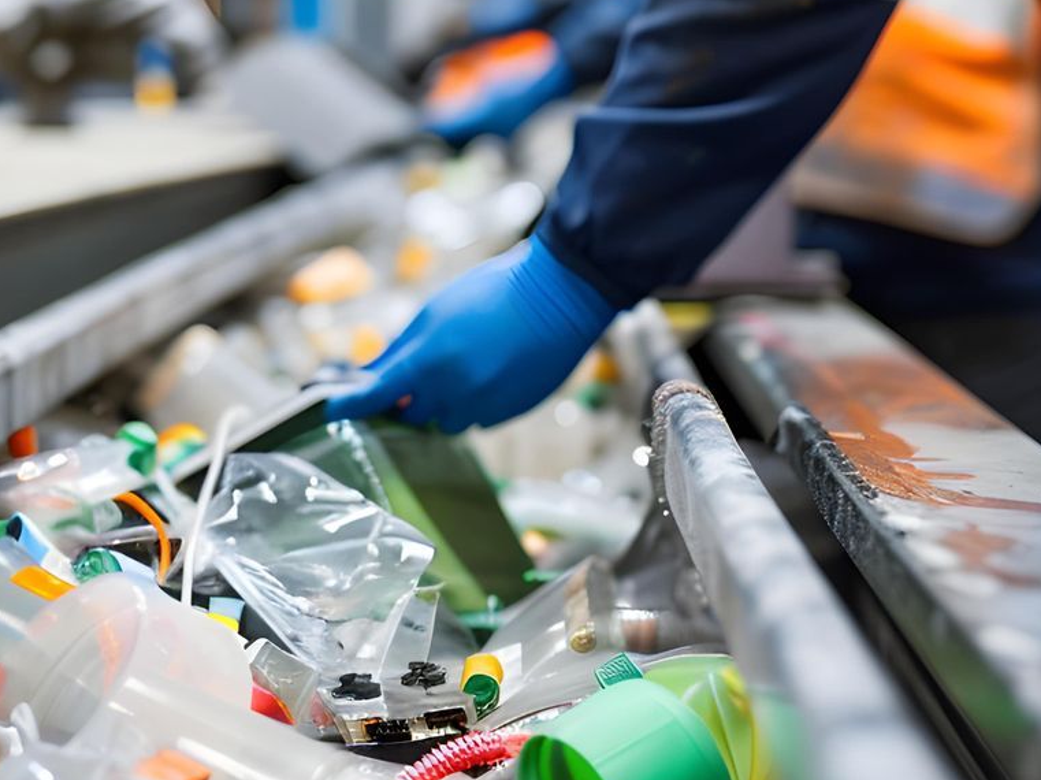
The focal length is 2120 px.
Q: Planning a pinch grasp on the blue rubber glove at <484, 346>: how wide is it?
(A) 18.2 cm
(B) 3.8 cm
(C) 8.3 cm
(D) 39.9 cm
A: C
Q: How far is the blue rubber glove at <484, 346> located from the transparent plastic bag at <313, 560>?
(A) 15.3 cm
(B) 7.2 cm
A: A
